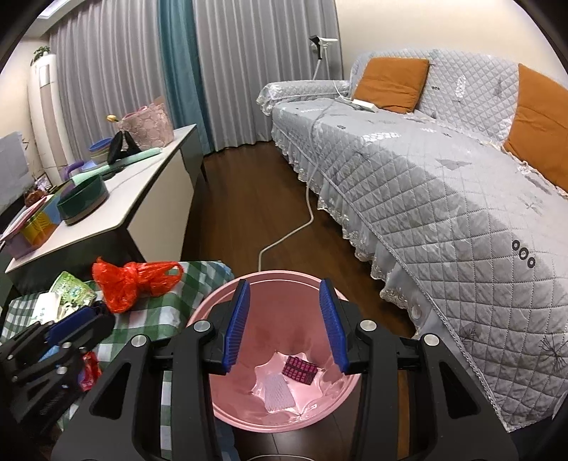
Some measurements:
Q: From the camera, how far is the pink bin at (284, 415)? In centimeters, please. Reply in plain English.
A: From the lens, the pink bin at (284, 415) is about 34.8cm away.
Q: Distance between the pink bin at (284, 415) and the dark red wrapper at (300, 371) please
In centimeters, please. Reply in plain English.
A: The estimated distance from the dark red wrapper at (300, 371) to the pink bin at (284, 415) is 11.6cm.
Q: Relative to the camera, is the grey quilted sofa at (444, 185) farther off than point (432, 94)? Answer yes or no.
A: no
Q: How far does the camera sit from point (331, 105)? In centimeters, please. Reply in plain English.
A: In camera coordinates, point (331, 105) has a depth of 109.7cm.
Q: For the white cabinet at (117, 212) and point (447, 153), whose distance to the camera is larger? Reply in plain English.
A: Of the white cabinet at (117, 212) and point (447, 153), the camera is farther from point (447, 153).
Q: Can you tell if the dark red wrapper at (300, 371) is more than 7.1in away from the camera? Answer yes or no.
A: yes
